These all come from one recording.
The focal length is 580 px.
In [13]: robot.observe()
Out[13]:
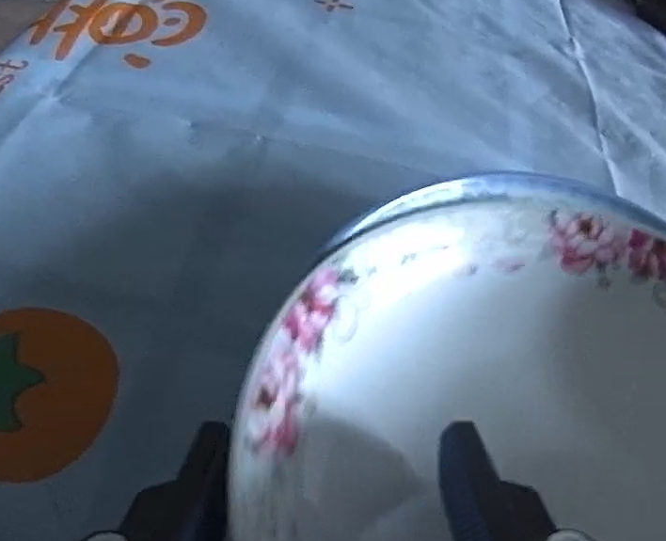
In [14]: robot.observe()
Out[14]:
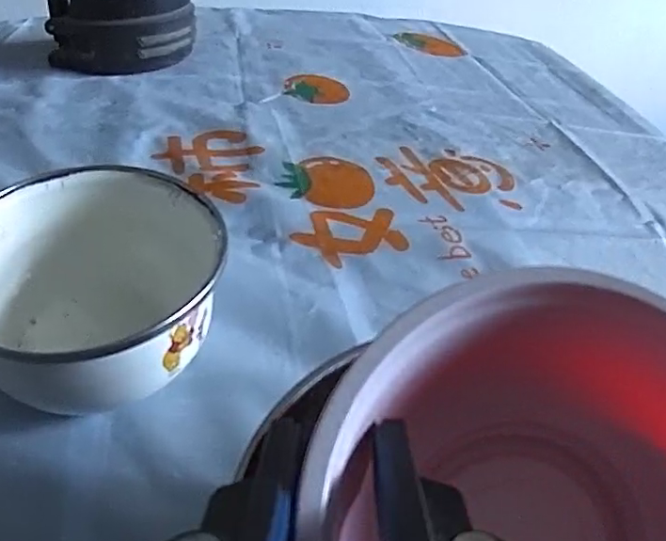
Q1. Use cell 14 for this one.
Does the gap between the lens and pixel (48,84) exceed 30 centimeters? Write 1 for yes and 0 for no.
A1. 1

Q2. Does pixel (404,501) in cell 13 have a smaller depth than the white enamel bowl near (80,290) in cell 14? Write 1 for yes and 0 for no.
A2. 1

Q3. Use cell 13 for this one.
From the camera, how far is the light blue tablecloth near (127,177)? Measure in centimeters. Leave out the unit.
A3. 19.3

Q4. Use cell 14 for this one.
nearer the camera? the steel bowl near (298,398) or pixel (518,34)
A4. steel bowl near (298,398)

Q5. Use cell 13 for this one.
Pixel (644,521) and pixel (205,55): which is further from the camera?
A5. pixel (205,55)

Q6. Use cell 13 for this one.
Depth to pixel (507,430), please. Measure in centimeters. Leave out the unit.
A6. 14.7

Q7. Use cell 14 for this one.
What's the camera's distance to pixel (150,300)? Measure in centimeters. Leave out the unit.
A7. 22.1

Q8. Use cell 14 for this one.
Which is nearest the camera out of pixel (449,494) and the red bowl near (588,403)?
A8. pixel (449,494)

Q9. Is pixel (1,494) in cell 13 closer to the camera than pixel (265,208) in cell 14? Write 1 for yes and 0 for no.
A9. 1

